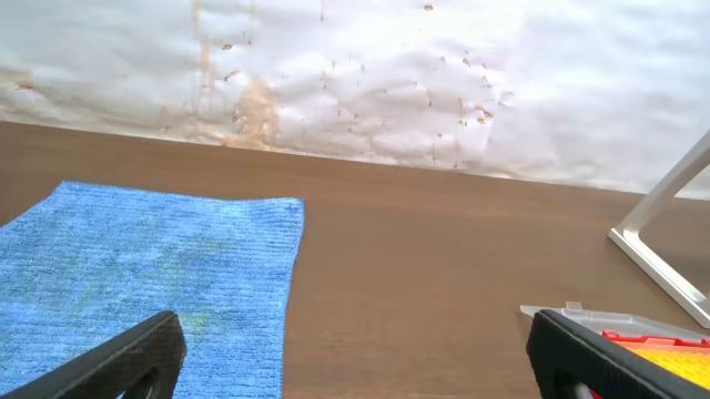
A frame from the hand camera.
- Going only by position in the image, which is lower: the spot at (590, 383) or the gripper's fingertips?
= the spot at (590, 383)
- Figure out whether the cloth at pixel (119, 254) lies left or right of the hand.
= left
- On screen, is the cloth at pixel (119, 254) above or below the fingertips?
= above
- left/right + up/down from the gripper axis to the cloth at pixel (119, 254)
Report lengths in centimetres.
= left 23.9, down 12.8
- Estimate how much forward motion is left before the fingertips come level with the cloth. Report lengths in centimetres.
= 20.4
